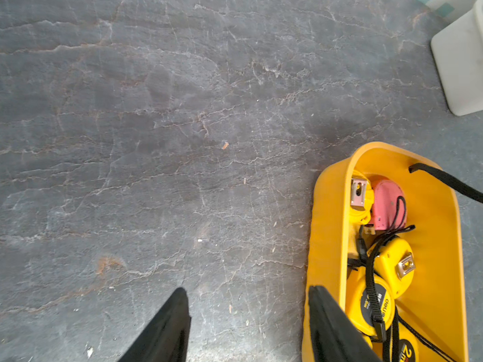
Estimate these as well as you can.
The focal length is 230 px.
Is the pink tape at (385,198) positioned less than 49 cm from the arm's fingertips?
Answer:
Yes
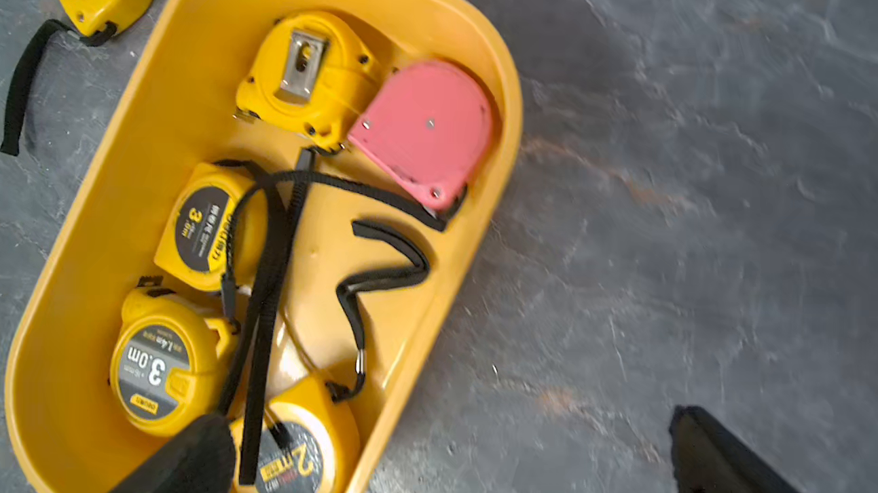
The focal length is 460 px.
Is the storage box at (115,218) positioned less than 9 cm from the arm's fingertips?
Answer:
No
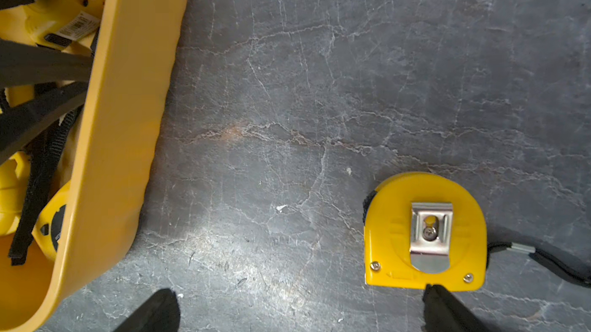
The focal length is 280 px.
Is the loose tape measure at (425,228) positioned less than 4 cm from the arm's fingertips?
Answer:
No
